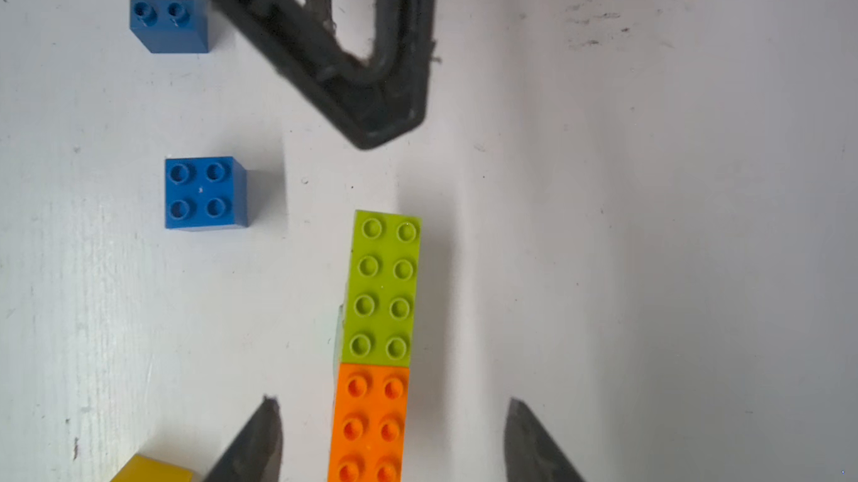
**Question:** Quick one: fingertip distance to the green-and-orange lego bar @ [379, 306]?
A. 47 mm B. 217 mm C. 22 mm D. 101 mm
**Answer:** D

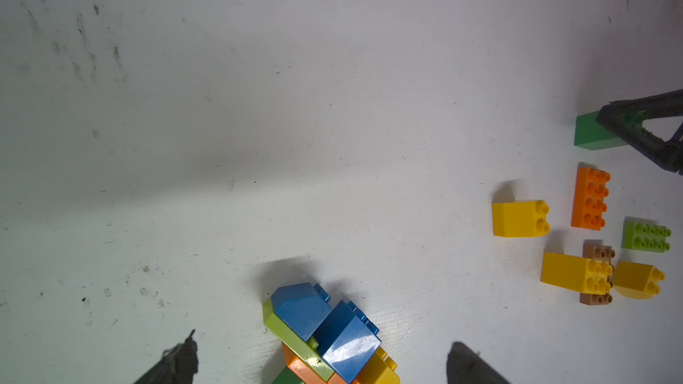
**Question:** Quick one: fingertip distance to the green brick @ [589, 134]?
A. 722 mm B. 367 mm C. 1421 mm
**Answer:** B

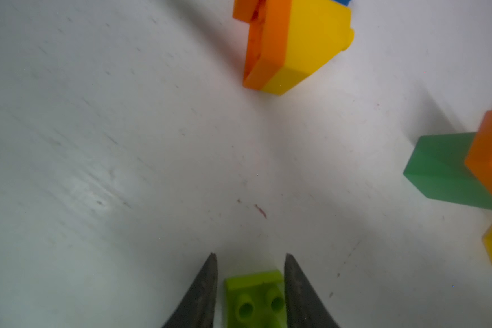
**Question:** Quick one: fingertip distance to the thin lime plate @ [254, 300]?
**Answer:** 16 mm

